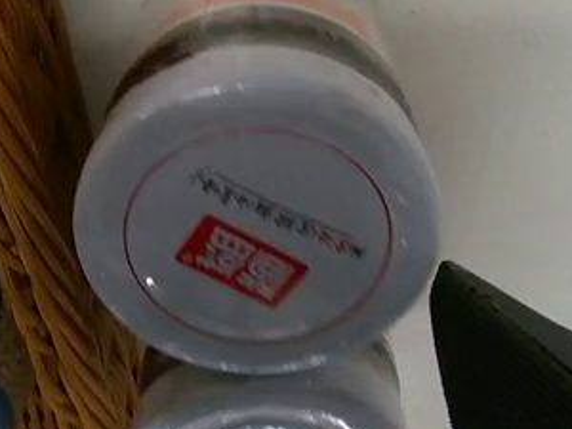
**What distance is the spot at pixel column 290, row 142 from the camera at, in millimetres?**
~114 millimetres

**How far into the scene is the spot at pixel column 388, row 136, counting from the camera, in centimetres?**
~11.5 centimetres

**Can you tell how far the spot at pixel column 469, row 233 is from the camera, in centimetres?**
~24.1 centimetres

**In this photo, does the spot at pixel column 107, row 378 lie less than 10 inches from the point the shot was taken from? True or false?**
True

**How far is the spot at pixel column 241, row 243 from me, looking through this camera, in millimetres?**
~124 millimetres

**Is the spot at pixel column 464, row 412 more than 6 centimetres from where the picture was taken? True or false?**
True

